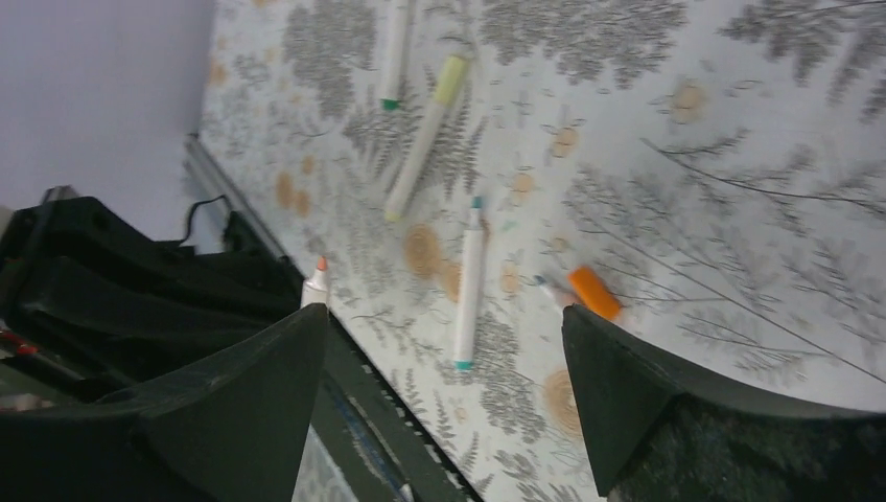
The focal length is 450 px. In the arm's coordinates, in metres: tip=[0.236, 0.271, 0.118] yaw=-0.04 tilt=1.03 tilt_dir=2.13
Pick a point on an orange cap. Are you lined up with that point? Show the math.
Orange cap: at (588, 287)
Going straight down, the gripper lands at: (602, 274)
Error right in the picture ~ -0.004 m
Error up in the picture ~ -0.006 m
Picture right, in the arm's axes = (cos(yaw), sin(yaw)) = (cos(-0.04), sin(-0.04)) = (0.999, -0.040)
Picture up, in the arm's axes = (-sin(yaw), cos(yaw)) = (0.040, 0.999)
Move = error right * picture right + error up * picture up = -0.004 * (0.999, -0.040) + (-0.006) * (0.040, 0.999) = (-0.004, -0.006) m
New position = tip + move = (0.236, 0.271) + (-0.004, -0.006) = (0.232, 0.265) m
Distance to move = sqrt((-0.004)**2 + (-0.006)**2) = 0.007 m
Lined up (within 0.02 m)? 0.007 < 0.02, so yes
